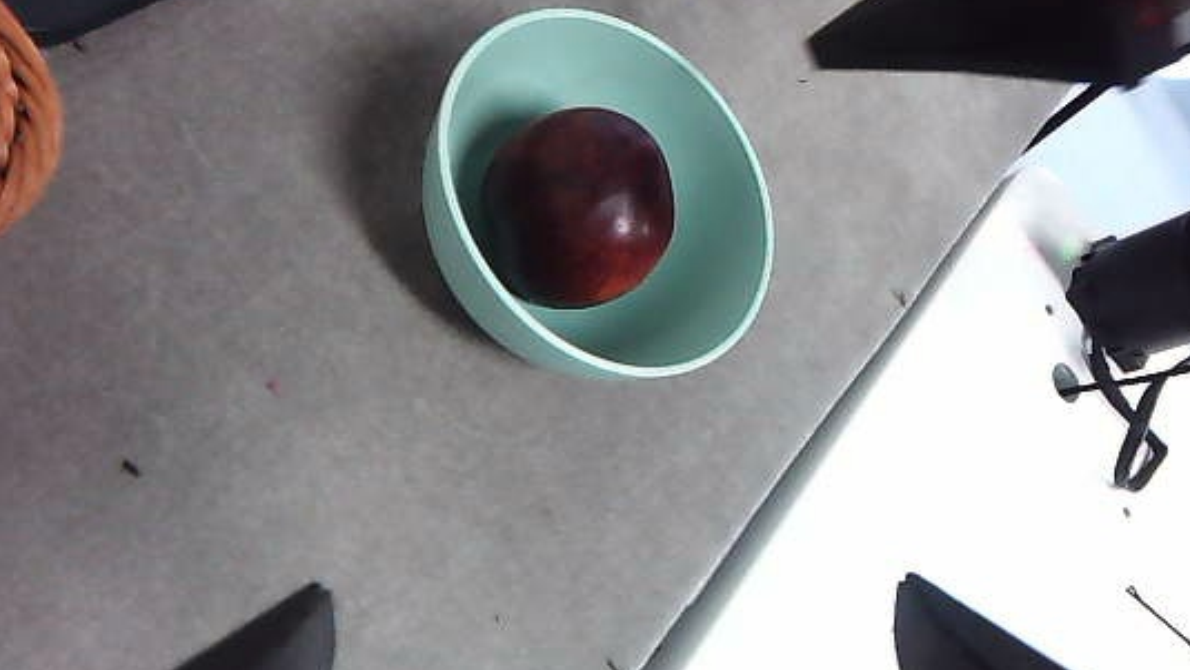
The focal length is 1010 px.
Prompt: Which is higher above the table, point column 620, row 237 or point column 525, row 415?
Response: point column 620, row 237

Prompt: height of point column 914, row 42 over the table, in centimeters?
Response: 14.1 centimetres

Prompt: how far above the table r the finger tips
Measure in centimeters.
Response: 18.5 centimetres

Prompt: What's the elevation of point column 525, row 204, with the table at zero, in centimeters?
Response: 4.2 centimetres

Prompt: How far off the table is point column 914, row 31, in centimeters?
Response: 14.2 centimetres

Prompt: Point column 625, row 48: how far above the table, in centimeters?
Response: 4.4 centimetres

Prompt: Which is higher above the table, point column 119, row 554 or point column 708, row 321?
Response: point column 708, row 321

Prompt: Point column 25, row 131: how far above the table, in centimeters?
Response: 6.5 centimetres

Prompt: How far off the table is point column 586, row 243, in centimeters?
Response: 5.0 centimetres

